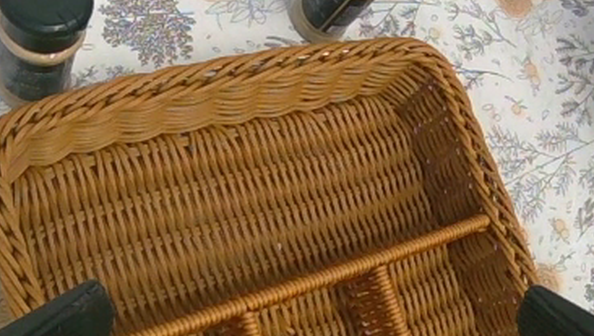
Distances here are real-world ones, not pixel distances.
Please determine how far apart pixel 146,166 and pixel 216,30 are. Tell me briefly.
Straight line: 11.1 cm.
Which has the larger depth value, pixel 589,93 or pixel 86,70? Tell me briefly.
Pixel 589,93.
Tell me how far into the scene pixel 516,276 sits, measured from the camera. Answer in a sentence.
Pixel 516,276 sits about 42.8 cm away.
